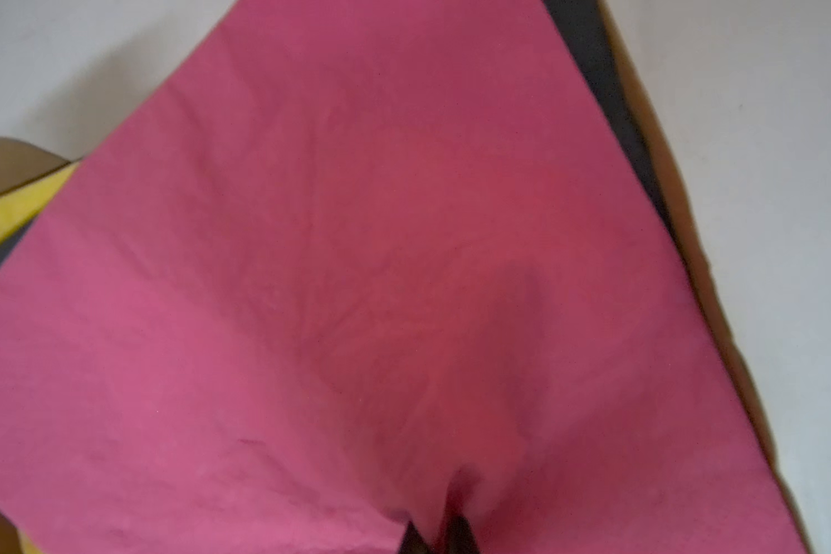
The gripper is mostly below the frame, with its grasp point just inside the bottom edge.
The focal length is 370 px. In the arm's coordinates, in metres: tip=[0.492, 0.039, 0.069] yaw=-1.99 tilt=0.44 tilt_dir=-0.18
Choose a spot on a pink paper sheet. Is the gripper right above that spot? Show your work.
Pink paper sheet: at (160, 416)
Spot straight below the gripper: (435, 538)
Offset right in the picture ≈ -0.078 m
Offset up in the picture ≈ 0.025 m
Picture right, in the arm's axes = (cos(yaw), sin(yaw)) = (cos(-1.99), sin(-1.99)) = (-0.407, -0.913)
Picture up, in the arm's axes = (-sin(yaw), cos(yaw)) = (0.913, -0.407)
Move = offset right · picture right + offset up · picture up = -0.078 · (-0.407, -0.913) + 0.025 · (0.913, -0.407) = (0.055, 0.061) m
Goal = tip + move = (0.492, 0.039) + (0.055, 0.061) = (0.547, 0.100) m
Distance to move = √(0.055² + 0.061²) = 0.082 m
Lined up (within 0.02 m)? 0.082 ≥ 0.02, so no
